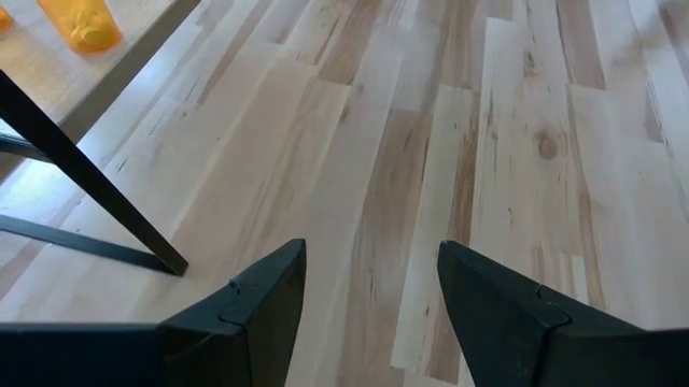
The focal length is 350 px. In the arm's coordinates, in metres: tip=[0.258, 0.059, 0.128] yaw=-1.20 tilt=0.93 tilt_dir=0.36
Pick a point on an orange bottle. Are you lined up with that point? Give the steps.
Orange bottle: pixel (82, 19)
Going straight down, the gripper lands at: (357, 347)
Error right in the picture ≈ -0.126 m
Error up in the picture ≈ 0.101 m
Picture right, in the arm's axes = (cos(yaw), sin(yaw)) = (cos(-1.20), sin(-1.20)) = (0.362, -0.932)
Picture up, in the arm's axes = (-sin(yaw), cos(yaw)) = (0.932, 0.362)
Move = error right × picture right + error up × picture up = -0.126 × (0.362, -0.932) + 0.101 × (0.932, 0.362) = (0.049, 0.154) m
Target = tip + move = (0.258, 0.059) + (0.049, 0.154) = (0.307, 0.213) m
Distance to move = √(0.049² + 0.154²) = 0.162 m
Lined up (within 0.02 m)? 0.162 ≥ 0.02, so no
